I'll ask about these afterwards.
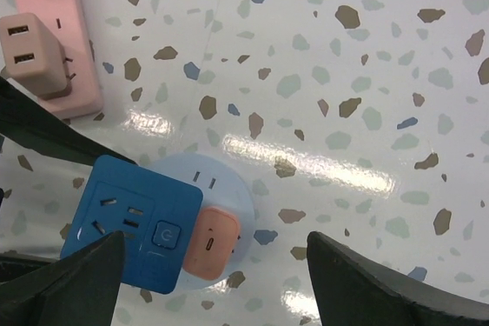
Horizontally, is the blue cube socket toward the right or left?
left
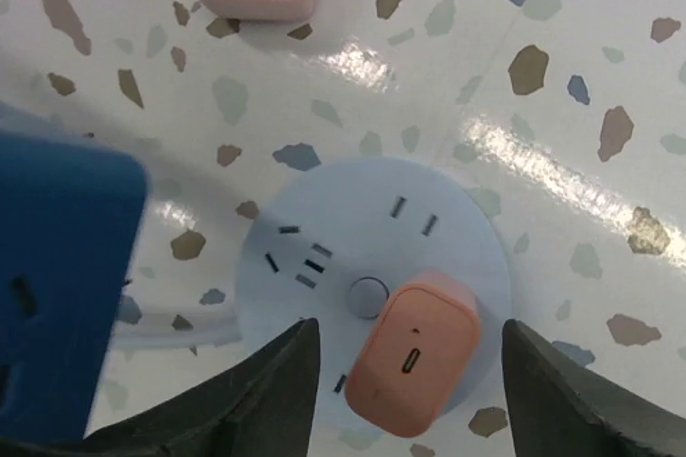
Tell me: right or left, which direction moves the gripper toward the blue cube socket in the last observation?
left
